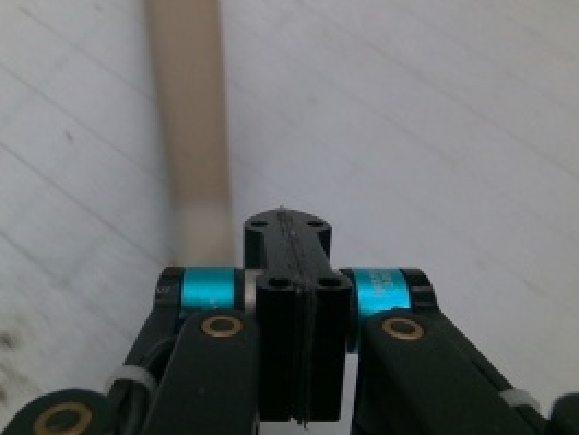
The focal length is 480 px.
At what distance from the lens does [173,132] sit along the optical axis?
143mm

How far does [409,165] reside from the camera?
0.151m

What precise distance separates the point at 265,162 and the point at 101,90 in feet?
0.184

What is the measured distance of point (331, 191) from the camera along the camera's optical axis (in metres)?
0.145

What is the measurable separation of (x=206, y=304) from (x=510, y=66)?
0.140 metres

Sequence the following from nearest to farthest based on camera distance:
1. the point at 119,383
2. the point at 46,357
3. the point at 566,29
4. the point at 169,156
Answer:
the point at 119,383, the point at 46,357, the point at 169,156, the point at 566,29

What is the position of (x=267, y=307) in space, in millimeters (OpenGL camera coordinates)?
(-4, -14, -76)

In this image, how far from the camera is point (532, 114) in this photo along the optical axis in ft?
0.537

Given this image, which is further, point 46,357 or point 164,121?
point 164,121

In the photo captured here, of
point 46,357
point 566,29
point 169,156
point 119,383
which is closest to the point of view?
point 119,383

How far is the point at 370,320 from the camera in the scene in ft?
0.245

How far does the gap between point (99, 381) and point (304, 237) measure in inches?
2.75

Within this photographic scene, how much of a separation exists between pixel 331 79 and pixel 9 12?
107 millimetres

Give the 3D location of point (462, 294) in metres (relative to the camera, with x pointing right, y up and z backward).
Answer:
(0.049, -0.022, -0.142)

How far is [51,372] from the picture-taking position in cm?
11.7

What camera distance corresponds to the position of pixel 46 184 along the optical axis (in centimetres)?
13.2

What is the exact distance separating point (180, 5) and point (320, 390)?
13.3cm

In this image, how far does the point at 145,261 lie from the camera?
0.426 ft

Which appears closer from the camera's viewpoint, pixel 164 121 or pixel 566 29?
pixel 164 121

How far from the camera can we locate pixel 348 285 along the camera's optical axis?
3.06 inches

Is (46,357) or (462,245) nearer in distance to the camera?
(46,357)

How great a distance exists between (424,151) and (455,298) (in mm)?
46

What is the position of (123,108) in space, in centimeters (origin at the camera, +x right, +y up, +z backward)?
(-5.1, 3.4, -14.3)
